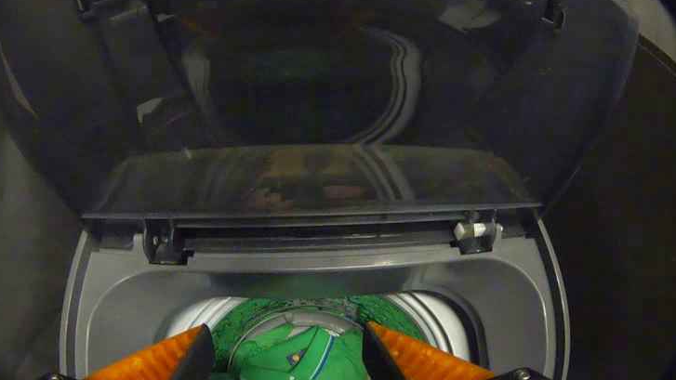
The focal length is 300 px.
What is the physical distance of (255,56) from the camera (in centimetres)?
11.6

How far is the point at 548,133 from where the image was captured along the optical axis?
166 millimetres

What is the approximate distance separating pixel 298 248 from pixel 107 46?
6.75 inches

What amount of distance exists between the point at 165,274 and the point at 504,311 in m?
0.260

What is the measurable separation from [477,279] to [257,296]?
6.89 inches

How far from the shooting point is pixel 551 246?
0.204 m

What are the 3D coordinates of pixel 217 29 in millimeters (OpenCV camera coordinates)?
(-47, -78, 103)

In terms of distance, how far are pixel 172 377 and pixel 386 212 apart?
166 mm

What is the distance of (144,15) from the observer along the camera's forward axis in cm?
8.8

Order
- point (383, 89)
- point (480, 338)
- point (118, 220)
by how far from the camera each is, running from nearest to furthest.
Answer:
point (383, 89) → point (118, 220) → point (480, 338)

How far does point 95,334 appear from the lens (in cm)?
12.5

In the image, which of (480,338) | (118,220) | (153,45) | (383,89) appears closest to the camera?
(153,45)

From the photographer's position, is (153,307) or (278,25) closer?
(278,25)

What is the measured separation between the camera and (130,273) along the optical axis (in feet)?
0.512

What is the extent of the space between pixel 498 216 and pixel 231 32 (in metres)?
0.227

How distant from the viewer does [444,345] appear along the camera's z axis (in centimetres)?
22.0

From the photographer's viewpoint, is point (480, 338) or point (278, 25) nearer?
point (278, 25)

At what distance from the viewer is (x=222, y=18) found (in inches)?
3.91

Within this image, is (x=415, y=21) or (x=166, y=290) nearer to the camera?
(x=415, y=21)

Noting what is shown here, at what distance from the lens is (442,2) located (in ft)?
0.340

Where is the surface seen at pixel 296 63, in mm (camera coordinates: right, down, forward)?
(-16, -64, 122)

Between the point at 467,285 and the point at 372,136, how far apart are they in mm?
169

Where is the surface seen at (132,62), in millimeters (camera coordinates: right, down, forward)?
(-89, -69, 103)
